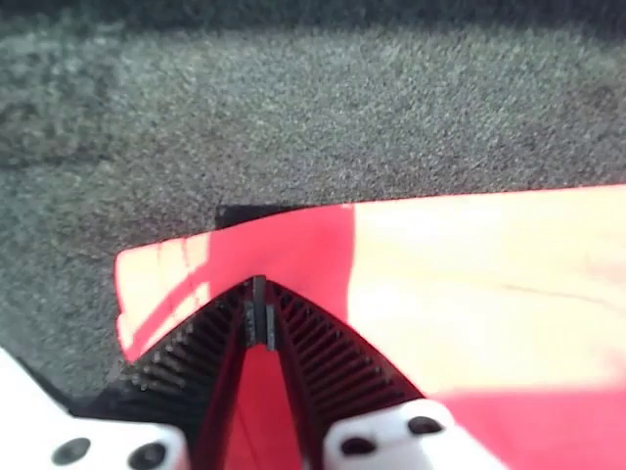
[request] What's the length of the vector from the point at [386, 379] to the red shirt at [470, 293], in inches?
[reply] Approx. 2.4 in
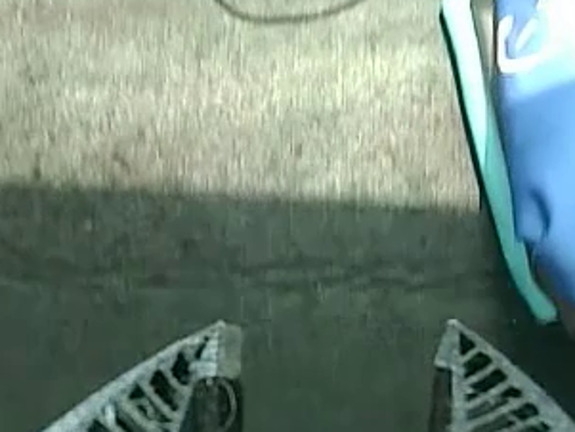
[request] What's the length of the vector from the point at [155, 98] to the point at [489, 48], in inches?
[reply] Approx. 5.7 in
